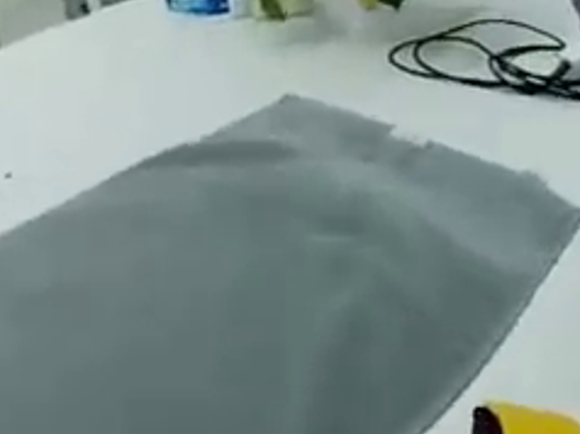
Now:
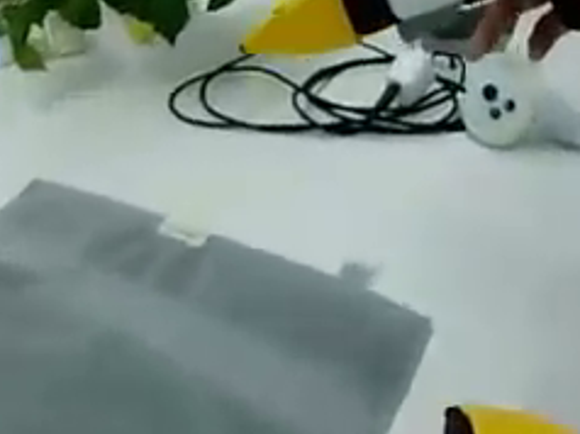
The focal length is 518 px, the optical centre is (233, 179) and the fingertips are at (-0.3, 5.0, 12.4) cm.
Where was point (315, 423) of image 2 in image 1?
[492, 264]
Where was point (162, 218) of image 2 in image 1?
[391, 127]
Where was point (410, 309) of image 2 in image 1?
[569, 202]
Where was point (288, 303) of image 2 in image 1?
[484, 189]
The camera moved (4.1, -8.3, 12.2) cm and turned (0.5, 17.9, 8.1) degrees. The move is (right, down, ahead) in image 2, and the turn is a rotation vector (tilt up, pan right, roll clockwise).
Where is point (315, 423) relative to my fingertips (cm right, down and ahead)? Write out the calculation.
Same point in image 1: (492, 264)
Lens distortion: too large to triangulate
Estimated depth ≈ 23.8 cm
Right of the camera ≈ 4.1 cm
Down from the camera ≈ 12.3 cm
From the fingertips = (right, down, depth) - fingertips = (4.1, 12.3, 23.8) - (-0.3, 5.0, 12.4) = (4.4, 7.3, 11.4) cm
If I closed now, would that point be between the fingertips? no
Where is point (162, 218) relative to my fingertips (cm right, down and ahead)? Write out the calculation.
Same point in image 1: (391, 127)
Lens distortion: small
Without the rotation = (391, 127) rotated by (-0.5, -17.9, -8.1) degrees = (217, 124)
Parallax in y = 124 - 218 = -94 px
Pixels from centre = 124 - 179 = -55 px
Depth = (focal length · move down - pixels from centre · move ahead) / parallax = (518 · (-8.3) - (-55) · 12.2) / (-94) = (-4299.4 - (-671)) / (-94) = -3628.4 / (-94) = 38.6 cm
Right of the camera = (x - centre x) · depth / focal length = (162 - 233) · 38.6 / 518 = -5.3 cm
Down from the camera = (y - centre y) · depth / focal length = (218 - 179) · 38.6 / 518 = 2.9 cm
From the fingertips = (right, down, depth) - fingertips = (-5.3, 2.9, 38.6) - (-0.3, 5.0, 12.4) = (-5.0, -2.1, 26.2) cm
If I closed now, would that point be between the fingertips? no
